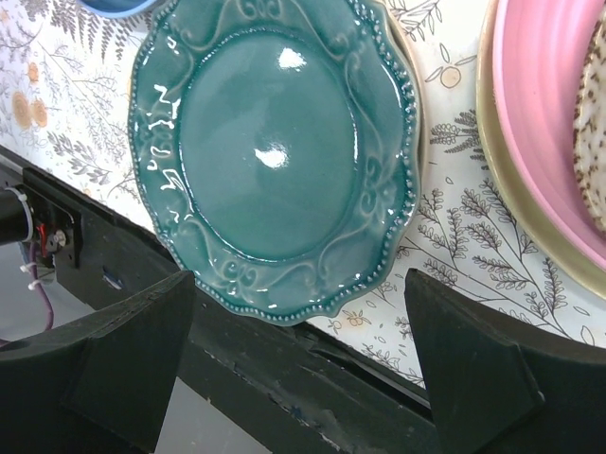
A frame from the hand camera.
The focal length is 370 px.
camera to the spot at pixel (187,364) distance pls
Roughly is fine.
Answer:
35 cm
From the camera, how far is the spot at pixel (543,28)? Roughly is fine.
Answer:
13 cm
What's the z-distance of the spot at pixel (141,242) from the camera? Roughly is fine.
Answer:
34 cm
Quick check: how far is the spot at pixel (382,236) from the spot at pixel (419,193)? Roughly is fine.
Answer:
3 cm
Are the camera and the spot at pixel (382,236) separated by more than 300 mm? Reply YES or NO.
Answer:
NO
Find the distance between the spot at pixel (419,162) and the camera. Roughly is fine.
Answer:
17 cm
